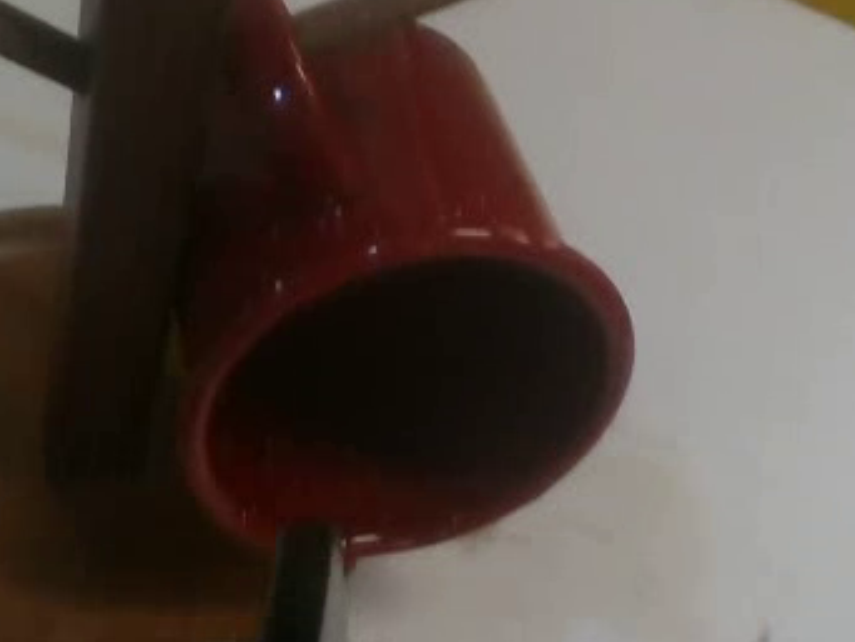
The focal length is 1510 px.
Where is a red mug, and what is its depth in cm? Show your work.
Location: (409, 357)
Opposite edges: (372, 552), (450, 41)
Size in pixels = √((450 − 372)² + (552 − 41)²) = 517 px
Physical size ≈ 12.0 cm
Distance from the camera = focal length × physical size ÷ size in pixels = 1510 × 12.0 ÷ 517 = 35.0 cm
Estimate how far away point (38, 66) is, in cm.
29.2
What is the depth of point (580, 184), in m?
0.52
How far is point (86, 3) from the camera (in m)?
0.28
